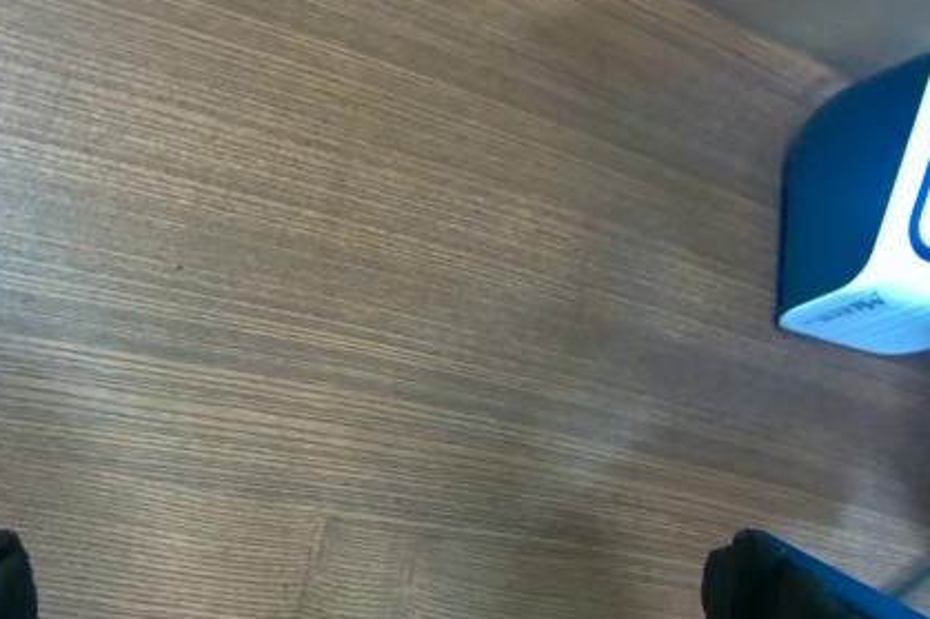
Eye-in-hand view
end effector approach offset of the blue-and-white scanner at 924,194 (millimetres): 212
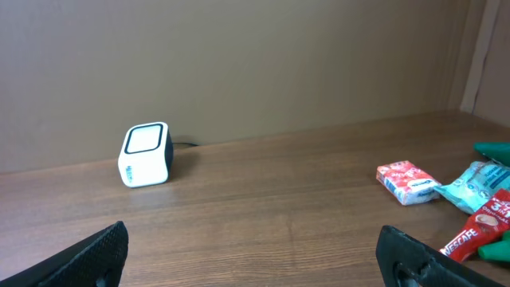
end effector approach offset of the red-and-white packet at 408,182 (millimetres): 238
